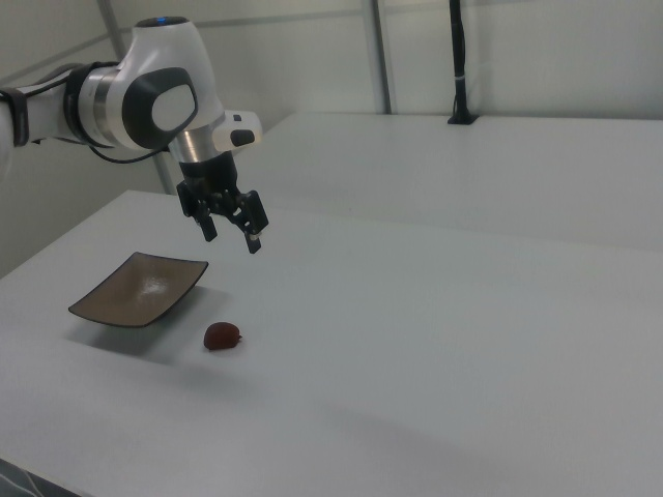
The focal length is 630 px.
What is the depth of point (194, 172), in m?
0.87
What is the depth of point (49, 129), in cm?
75.5
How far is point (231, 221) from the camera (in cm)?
92.3
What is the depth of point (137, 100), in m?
0.72
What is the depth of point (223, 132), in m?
0.84
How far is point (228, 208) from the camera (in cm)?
91.9
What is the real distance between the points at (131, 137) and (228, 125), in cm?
15.0
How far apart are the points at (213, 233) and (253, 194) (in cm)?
14.3
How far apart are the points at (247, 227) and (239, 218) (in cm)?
1.6
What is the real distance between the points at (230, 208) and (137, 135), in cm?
21.4
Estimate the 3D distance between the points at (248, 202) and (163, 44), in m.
0.24
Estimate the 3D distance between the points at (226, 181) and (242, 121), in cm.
8.9
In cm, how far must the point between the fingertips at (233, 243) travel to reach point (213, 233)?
4.4
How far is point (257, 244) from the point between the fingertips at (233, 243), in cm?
5.8
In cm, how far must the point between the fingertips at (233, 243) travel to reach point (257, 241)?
5.9
